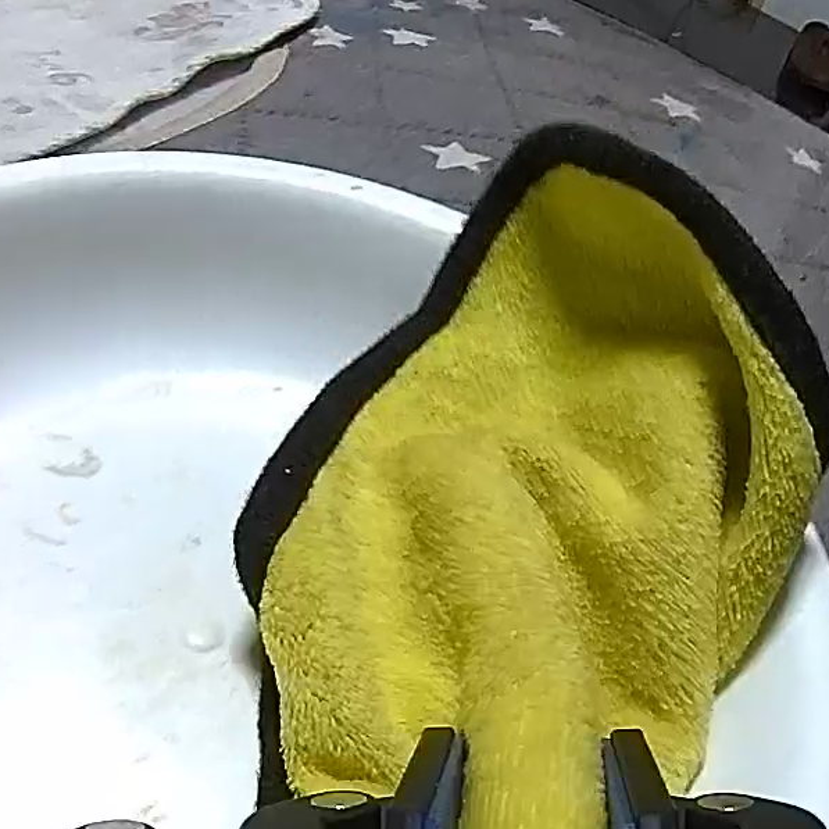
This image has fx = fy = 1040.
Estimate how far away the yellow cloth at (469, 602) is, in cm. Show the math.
Real size ≈ 7.9 cm
Endpoints: (279, 541), (720, 684)
Apparent size = √((720 - 279)² + (684 - 541)²) = 464 px
Depth = focal length · real size / apparent size = 1040 · 7.9 / 464 = 17.7 cm
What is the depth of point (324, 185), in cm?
23.3
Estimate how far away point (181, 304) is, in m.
0.227
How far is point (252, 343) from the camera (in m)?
0.235
